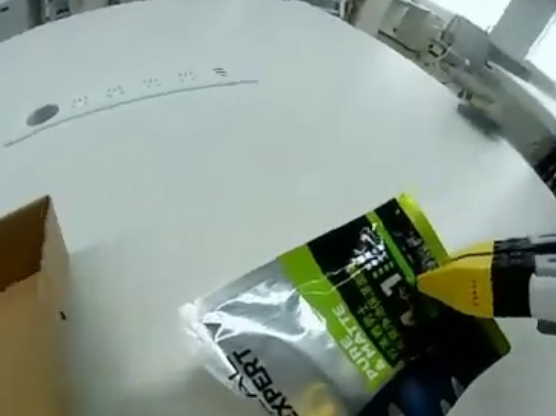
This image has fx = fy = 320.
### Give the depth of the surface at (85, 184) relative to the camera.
21.6 cm

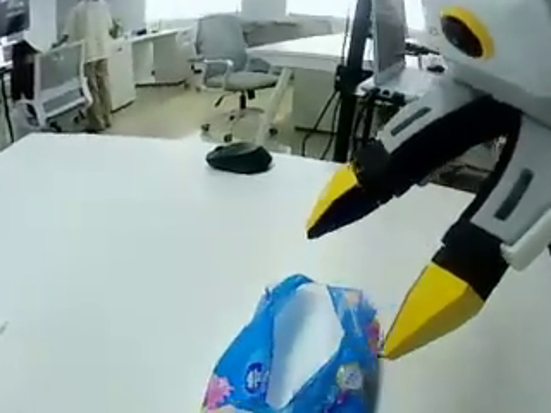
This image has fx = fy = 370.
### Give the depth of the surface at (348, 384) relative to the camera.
19.0 cm

